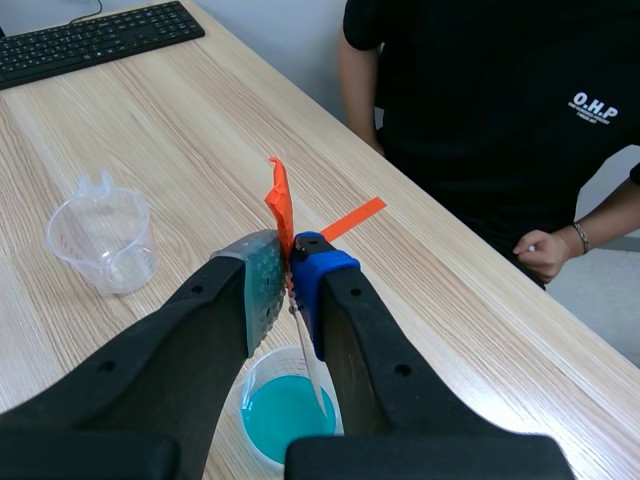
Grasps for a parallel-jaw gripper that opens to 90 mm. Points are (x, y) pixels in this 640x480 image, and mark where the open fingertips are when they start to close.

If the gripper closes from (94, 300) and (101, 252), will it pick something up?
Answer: Yes

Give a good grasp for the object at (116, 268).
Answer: [[130, 239], [171, 242]]

